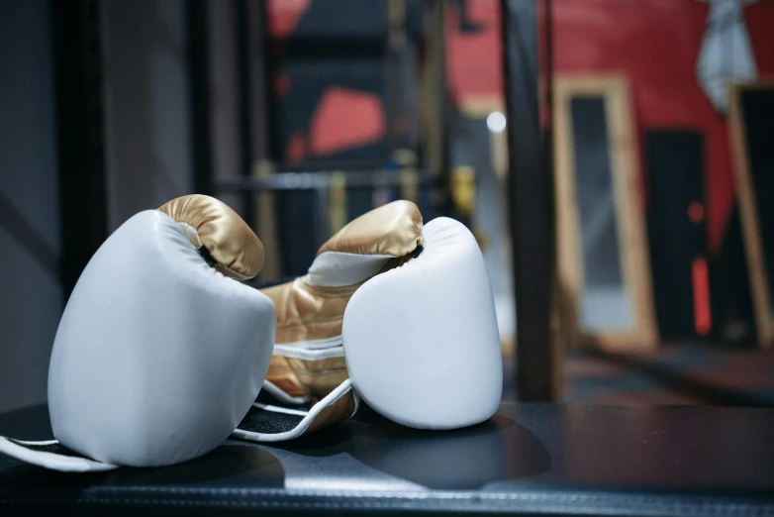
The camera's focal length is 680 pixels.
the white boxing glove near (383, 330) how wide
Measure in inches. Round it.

6 in

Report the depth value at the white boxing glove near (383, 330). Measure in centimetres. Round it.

47 cm

